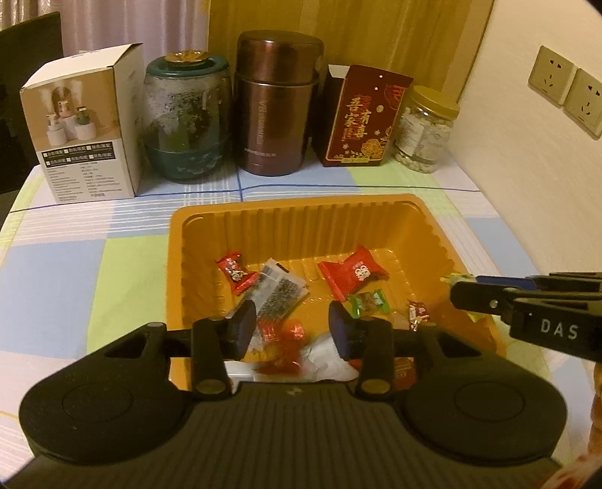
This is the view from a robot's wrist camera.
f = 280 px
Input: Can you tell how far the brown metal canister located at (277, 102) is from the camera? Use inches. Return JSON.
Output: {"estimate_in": 12.5}
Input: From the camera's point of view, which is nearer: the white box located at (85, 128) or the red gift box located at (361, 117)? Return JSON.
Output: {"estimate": "white box"}
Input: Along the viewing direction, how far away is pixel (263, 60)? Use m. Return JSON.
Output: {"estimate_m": 0.277}
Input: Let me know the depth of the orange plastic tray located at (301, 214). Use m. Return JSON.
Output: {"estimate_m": 0.271}
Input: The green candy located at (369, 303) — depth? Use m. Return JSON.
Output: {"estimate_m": 0.263}
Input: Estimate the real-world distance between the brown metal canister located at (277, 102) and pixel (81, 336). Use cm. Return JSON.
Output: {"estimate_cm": 34.0}
